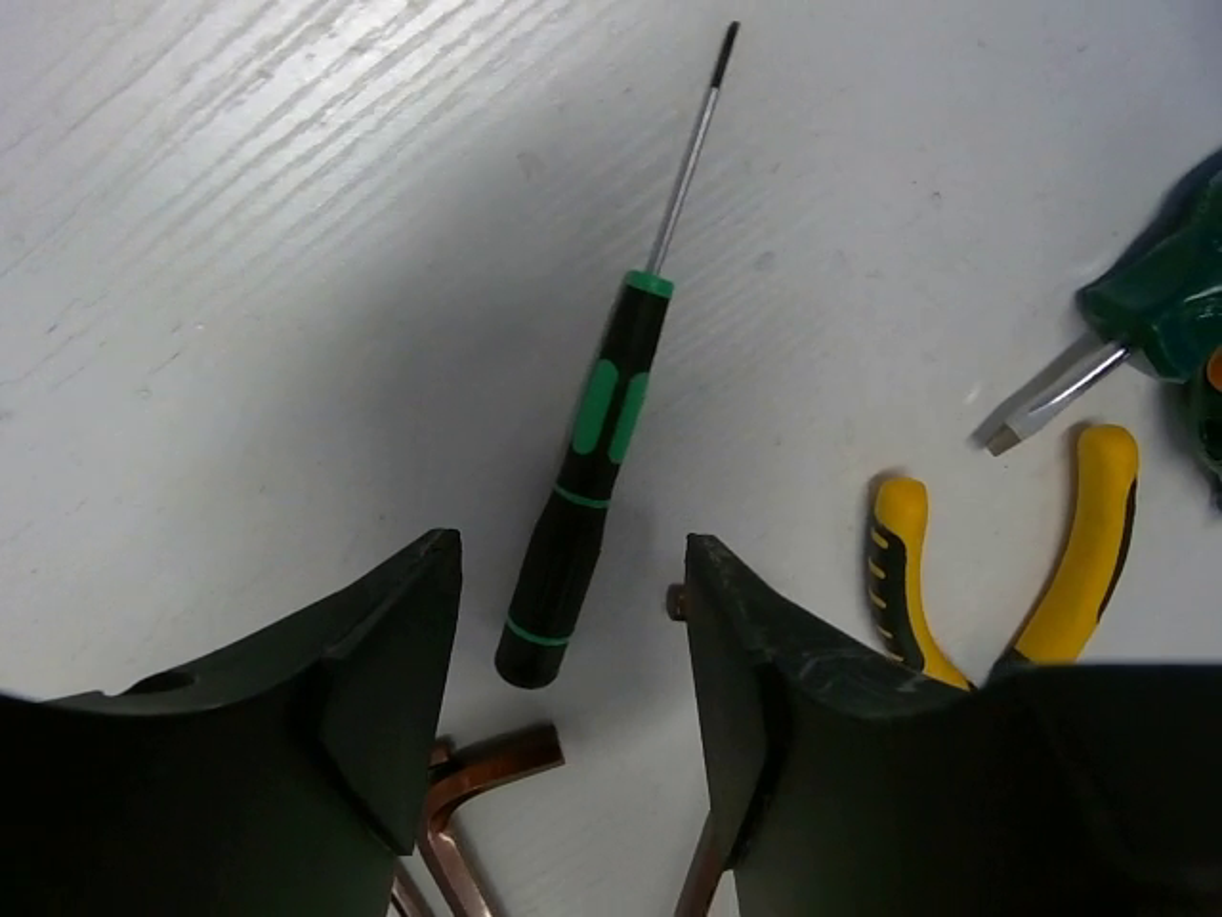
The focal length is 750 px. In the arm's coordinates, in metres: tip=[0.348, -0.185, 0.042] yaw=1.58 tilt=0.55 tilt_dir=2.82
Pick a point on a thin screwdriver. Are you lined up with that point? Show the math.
Thin screwdriver: pixel (566, 543)
Where the gripper would land: (557, 512)
Error right in the image ≈ 0.002 m
Error up in the image ≈ -0.007 m
Image right, in the arm's axes = (cos(yaw), sin(yaw)) = (cos(1.58), sin(1.58)) = (-0.009, 1.000)
Image up, in the arm's axes = (-sin(yaw), cos(yaw)) = (-1.000, -0.009)
Move = error right × image right + error up × image up = 0.002 × (-0.009, 1.000) + (-0.007) × (-1.000, -0.009) = (0.007, 0.002) m
Goal = tip + move = (0.348, -0.185) + (0.007, 0.002) = (0.355, -0.183) m
Distance to move = √(0.007² + 0.002²) = 0.007 m
Lined up (within 0.02 m)? 0.007 < 0.02, so yes
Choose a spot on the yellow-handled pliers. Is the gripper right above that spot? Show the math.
Yellow-handled pliers: pixel (1066, 612)
Where the gripper would land: (557, 512)
Error right in the image ≈ 0.144 m
Error up in the image ≈ -0.043 m
Image right, in the arm's axes = (cos(yaw), sin(yaw)) = (cos(1.58), sin(1.58)) = (-0.009, 1.000)
Image up, in the arm's axes = (-sin(yaw), cos(yaw)) = (-1.000, -0.009)
Move = error right × image right + error up × image up = 0.144 × (-0.009, 1.000) + (-0.043) × (-1.000, -0.009) = (0.042, 0.144) m
Goal = tip + move = (0.348, -0.185) + (0.042, 0.144) = (0.390, -0.041) m
Distance to move = √(0.042² + 0.144²) = 0.150 m
Lined up (within 0.02 m)? 0.150 ≥ 0.02, so no
